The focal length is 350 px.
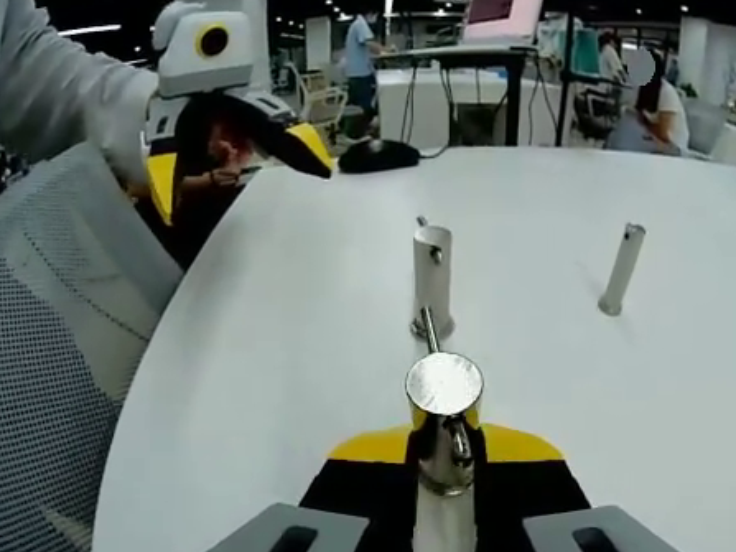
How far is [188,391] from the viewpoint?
0.600 feet

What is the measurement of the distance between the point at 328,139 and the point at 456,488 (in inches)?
124.62

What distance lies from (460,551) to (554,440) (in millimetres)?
68

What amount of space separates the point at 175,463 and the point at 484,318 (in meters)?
0.200

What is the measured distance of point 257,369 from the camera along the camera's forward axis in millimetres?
193

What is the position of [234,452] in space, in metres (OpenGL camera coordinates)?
(-0.070, -0.085, -0.149)

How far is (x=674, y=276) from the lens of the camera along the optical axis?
209 millimetres

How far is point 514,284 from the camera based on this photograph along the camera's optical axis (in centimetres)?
22.9

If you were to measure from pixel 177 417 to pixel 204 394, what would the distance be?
0.023 meters

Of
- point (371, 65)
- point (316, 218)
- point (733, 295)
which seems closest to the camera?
point (733, 295)

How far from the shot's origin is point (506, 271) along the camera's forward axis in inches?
9.55

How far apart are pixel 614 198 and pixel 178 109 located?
45.3 cm

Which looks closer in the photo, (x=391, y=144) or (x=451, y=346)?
(x=451, y=346)

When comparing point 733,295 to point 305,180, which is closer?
point 733,295

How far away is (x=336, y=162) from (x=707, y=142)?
258.0 centimetres

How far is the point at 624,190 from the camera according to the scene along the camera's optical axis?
356mm

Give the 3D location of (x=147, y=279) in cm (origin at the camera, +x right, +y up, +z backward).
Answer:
(-20.0, -0.3, -26.8)

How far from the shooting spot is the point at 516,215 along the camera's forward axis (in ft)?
1.031

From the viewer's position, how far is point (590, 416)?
0.448 ft

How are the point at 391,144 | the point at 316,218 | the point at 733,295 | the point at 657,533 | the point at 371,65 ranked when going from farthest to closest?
the point at 371,65 > the point at 391,144 > the point at 316,218 > the point at 733,295 > the point at 657,533

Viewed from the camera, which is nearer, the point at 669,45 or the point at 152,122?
the point at 152,122

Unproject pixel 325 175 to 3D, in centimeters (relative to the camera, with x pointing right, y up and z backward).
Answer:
(-2.8, 6.2, -21.0)

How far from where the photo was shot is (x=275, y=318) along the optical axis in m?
0.230
